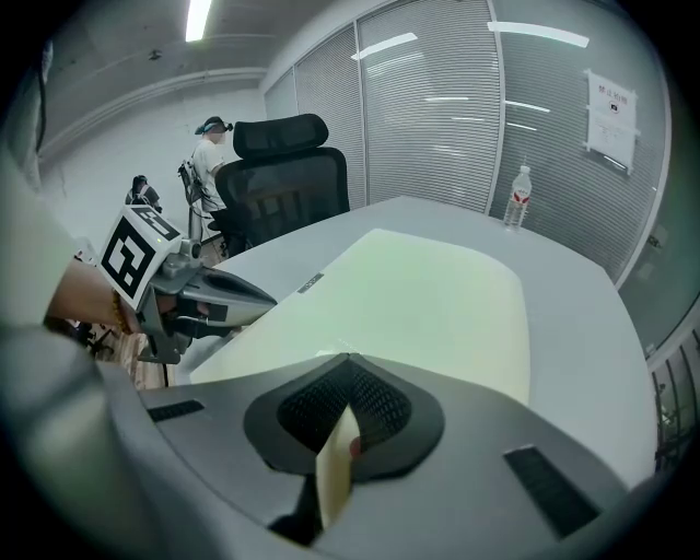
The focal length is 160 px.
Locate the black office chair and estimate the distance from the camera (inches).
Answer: (x=290, y=182), 20 inches
